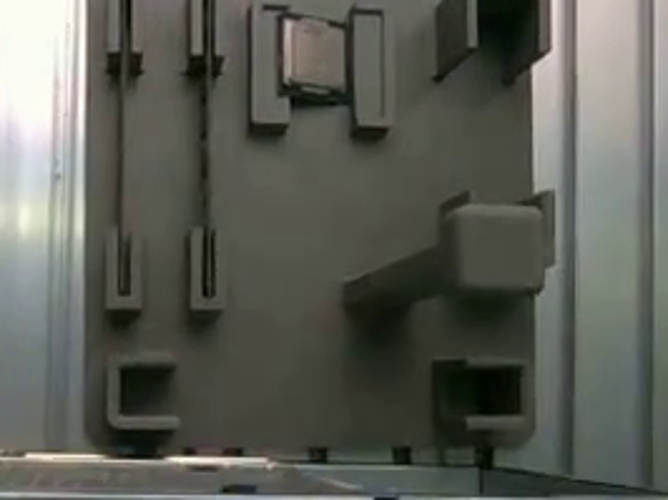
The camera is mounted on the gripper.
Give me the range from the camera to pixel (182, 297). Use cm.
approximately 44.0 cm
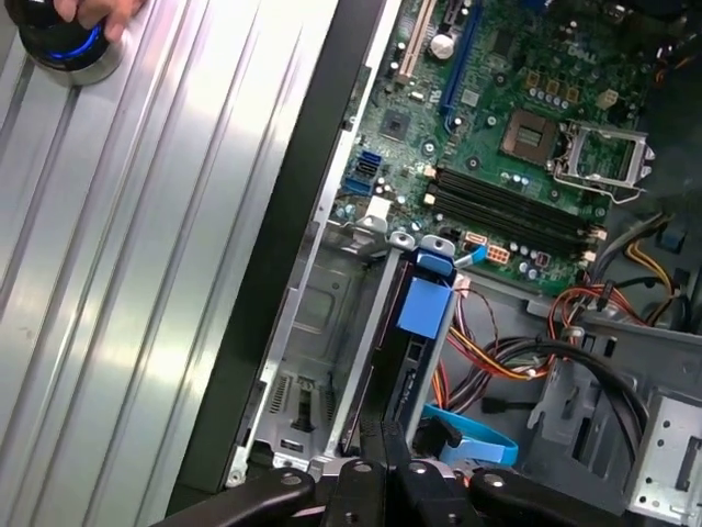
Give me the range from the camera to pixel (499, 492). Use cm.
approximately 10.3 cm
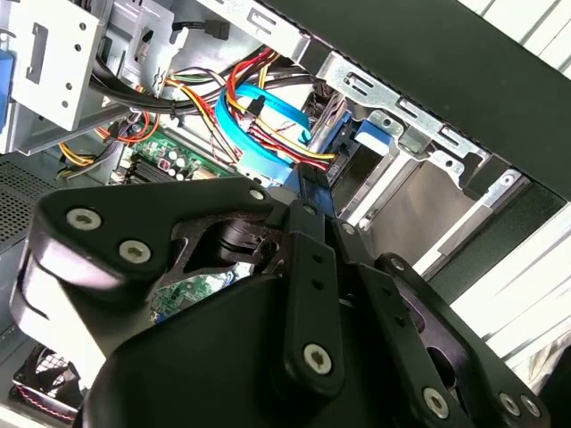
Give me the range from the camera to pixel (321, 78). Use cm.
approximately 14.8 cm
